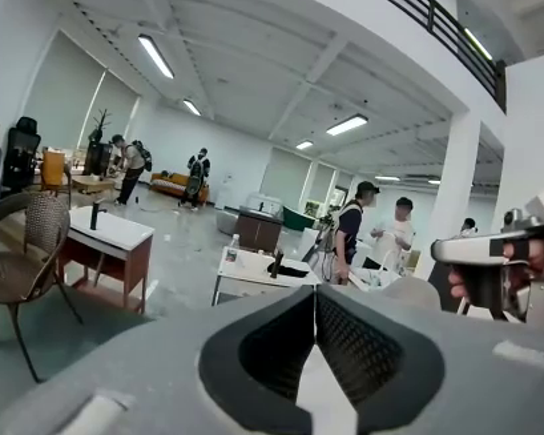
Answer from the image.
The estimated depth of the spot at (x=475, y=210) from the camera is 11 ft.
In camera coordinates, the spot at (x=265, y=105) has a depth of 13 ft.
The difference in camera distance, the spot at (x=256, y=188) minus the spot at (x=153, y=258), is 9 ft.
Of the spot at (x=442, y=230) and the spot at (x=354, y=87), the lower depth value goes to the spot at (x=442, y=230).
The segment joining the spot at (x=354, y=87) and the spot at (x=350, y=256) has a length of 7 ft.
